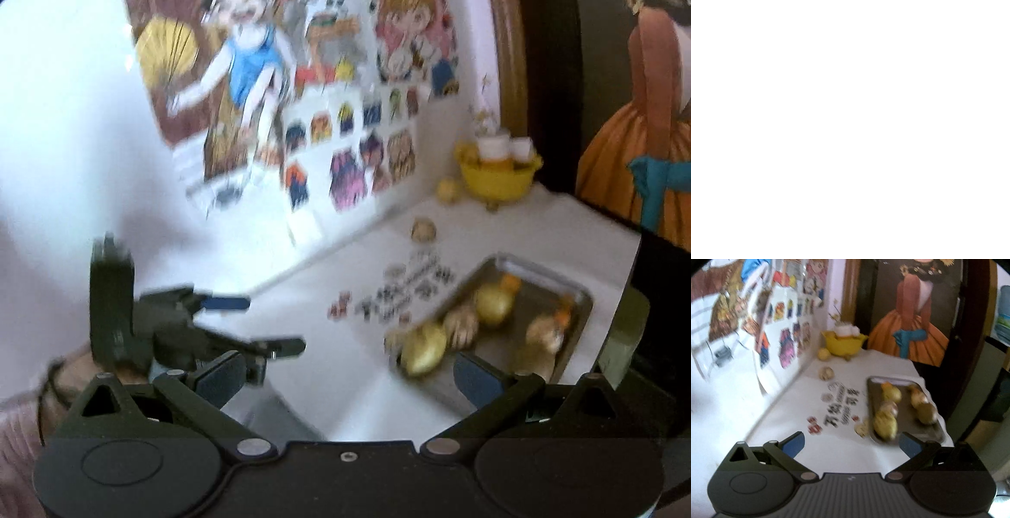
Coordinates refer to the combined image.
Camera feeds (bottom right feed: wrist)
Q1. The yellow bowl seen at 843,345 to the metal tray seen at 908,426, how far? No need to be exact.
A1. around 440 millimetres

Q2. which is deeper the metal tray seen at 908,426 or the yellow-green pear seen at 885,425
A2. the metal tray

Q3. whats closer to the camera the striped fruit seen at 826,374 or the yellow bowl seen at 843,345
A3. the striped fruit

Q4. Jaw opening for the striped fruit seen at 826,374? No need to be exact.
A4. around 53 millimetres

